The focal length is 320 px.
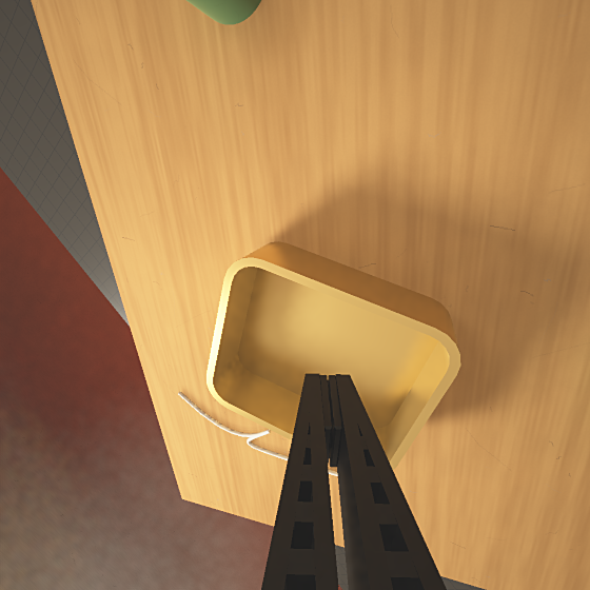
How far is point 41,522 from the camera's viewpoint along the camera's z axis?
44.1cm

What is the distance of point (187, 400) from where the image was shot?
0.957ft

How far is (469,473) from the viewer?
0.226 m

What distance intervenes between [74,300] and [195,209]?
1.770 feet

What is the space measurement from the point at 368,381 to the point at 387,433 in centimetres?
3.8

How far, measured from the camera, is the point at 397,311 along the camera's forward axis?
0.528 feet

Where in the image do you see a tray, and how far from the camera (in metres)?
(329,339), 0.220 metres

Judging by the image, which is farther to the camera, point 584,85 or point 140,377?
point 140,377

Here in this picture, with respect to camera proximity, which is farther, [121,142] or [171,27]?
[121,142]

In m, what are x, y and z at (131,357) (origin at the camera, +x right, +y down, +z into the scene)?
(-0.332, 0.127, 0.651)

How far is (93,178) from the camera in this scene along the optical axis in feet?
0.781

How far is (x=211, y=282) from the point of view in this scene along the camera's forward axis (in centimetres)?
23.8

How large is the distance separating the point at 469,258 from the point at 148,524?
0.638 metres

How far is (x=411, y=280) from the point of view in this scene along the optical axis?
190 millimetres

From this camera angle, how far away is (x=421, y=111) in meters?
0.158

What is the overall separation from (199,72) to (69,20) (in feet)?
0.316

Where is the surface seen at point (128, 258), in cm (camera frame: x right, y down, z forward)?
(-13.3, -2.9, 25.6)

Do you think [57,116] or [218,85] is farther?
[57,116]
